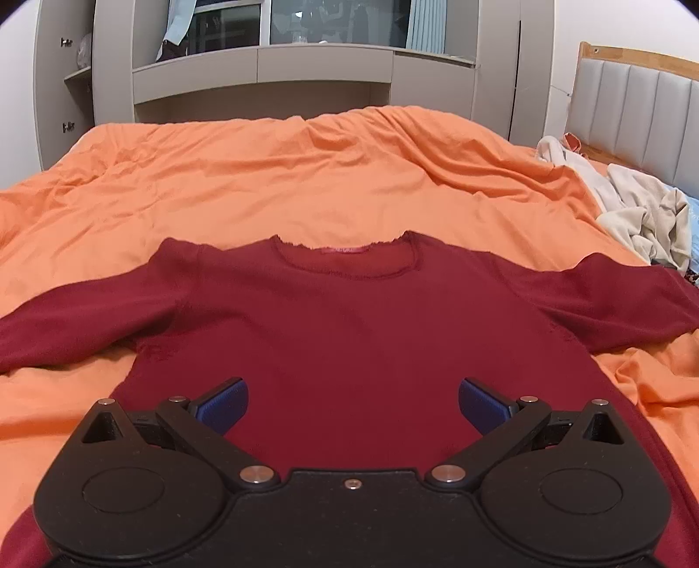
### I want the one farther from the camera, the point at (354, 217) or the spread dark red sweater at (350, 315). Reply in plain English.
Probably the point at (354, 217).

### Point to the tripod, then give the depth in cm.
I can't find the tripod in this picture.

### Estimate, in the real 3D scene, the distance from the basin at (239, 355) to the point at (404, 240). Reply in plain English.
This photo doesn't show any basin.

